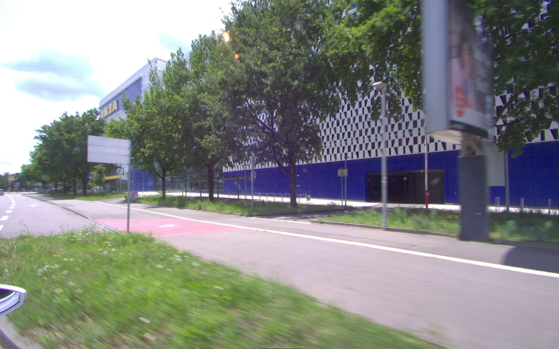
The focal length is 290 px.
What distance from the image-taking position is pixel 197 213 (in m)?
17.0

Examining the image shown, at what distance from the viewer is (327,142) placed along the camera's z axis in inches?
1348

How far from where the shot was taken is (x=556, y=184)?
2048cm

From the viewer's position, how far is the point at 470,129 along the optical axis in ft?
21.1

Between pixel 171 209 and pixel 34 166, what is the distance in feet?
205

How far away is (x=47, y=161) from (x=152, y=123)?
40460mm

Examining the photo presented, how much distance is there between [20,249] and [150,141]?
24024 mm

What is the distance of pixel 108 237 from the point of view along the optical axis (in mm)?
7692

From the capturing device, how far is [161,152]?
31578 millimetres

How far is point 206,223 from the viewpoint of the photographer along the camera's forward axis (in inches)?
478

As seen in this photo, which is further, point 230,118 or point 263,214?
point 230,118

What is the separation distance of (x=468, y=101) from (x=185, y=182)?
41.2m

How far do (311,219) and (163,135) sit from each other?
19089 millimetres

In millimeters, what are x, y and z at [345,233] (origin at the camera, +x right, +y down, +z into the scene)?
(2024, 1591, 8807)

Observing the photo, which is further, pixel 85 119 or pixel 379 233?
pixel 85 119

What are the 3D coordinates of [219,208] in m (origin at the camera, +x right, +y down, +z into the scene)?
(-3.71, 1.73, 17.67)

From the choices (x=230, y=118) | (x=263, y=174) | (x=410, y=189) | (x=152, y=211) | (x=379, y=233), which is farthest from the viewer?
(x=263, y=174)

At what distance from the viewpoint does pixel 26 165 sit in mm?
69793

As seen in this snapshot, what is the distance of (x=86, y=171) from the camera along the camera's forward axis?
170ft

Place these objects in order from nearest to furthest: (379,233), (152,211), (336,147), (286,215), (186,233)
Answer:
(379,233) < (186,233) < (286,215) < (152,211) < (336,147)

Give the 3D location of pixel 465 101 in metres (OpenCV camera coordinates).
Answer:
(4.33, -1.77, 6.66)

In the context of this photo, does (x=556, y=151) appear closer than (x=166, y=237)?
No

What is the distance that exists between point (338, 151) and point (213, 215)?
90.8 ft
